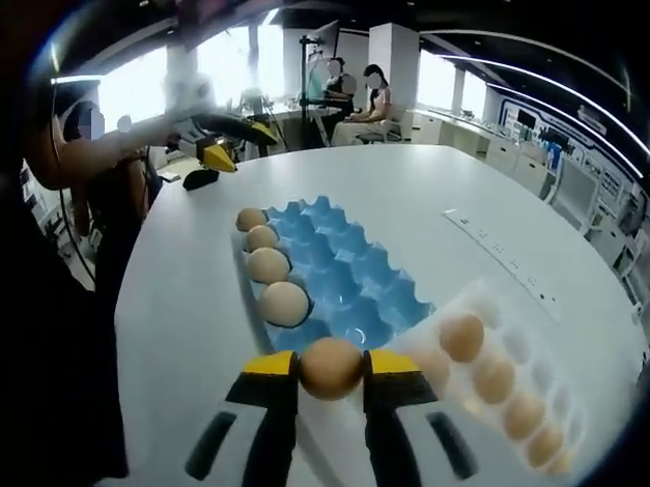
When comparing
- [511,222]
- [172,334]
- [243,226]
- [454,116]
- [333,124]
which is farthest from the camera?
[454,116]

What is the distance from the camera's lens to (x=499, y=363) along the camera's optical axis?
0.111 m

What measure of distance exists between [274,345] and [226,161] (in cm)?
20.0

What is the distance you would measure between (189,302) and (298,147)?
225.6cm

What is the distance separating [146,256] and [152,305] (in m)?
0.119

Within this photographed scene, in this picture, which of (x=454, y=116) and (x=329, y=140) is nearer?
(x=329, y=140)

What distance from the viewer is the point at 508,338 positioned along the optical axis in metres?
0.141

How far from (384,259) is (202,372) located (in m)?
0.221

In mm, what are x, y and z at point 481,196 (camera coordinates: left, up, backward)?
(-395, 123, -440)

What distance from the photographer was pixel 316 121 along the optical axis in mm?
1890

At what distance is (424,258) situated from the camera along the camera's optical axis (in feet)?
0.899

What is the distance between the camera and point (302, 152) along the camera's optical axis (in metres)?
0.628

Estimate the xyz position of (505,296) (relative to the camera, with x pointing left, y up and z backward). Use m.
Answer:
(-0.243, -0.071, -0.213)

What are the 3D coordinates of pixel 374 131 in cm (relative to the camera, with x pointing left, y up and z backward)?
(-47.4, 109.4, -187.6)

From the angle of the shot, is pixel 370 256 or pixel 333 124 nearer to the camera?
pixel 370 256

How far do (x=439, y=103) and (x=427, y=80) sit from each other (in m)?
0.759

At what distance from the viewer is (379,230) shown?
12.61 inches

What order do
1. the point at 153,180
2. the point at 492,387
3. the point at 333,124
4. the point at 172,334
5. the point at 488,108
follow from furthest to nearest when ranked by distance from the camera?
the point at 488,108 > the point at 333,124 > the point at 153,180 > the point at 172,334 > the point at 492,387

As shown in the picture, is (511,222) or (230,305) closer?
(230,305)

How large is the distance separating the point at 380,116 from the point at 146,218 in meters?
2.131

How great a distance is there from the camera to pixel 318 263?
0.229m

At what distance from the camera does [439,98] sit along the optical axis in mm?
4242

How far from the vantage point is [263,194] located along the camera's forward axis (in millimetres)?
412
